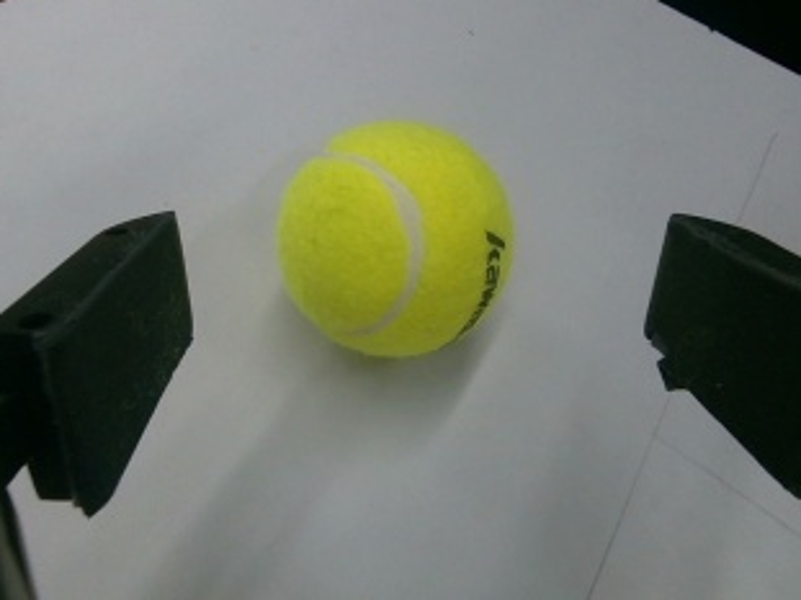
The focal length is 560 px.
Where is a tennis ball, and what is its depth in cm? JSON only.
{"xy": [392, 220], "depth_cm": 13.1}
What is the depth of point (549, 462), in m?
0.173
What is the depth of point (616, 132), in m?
0.259
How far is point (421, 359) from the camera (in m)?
0.182
